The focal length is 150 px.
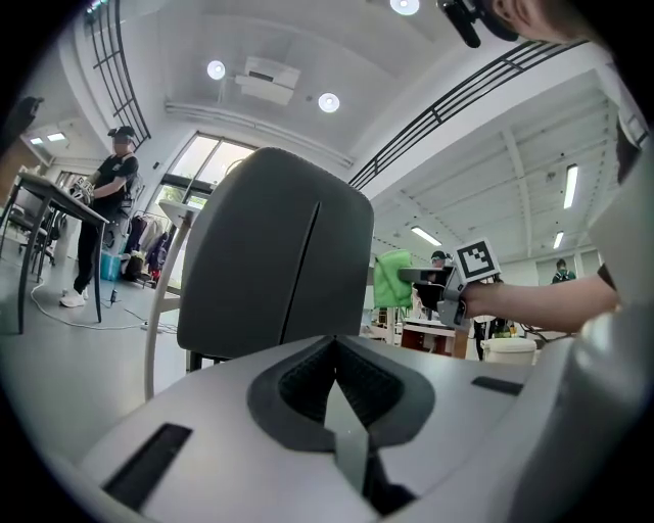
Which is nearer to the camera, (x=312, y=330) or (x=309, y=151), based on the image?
(x=312, y=330)

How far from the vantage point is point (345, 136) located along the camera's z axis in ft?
13.050

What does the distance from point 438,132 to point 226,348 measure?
9.618ft

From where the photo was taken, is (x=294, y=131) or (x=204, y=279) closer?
(x=204, y=279)

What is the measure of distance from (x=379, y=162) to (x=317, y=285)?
3661 mm

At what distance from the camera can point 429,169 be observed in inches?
70.02

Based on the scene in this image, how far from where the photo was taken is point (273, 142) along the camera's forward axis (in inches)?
150.61

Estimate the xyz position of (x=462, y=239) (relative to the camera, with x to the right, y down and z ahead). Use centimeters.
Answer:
(390.3, -59.4, 367.9)

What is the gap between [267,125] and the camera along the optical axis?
3.384m

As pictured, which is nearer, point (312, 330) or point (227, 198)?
point (227, 198)

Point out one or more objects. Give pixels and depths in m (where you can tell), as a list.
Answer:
- green cloth (392, 281): 0.337 m
- person (114, 176)

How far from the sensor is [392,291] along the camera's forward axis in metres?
0.334

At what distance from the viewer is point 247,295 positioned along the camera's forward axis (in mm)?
243

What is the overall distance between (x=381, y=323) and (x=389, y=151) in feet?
14.176

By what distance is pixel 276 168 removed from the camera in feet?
0.843

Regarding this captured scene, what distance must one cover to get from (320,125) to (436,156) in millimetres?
3824

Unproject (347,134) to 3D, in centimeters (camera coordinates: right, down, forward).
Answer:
(57.4, -379.2, 389.0)

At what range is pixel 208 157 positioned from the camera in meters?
3.262
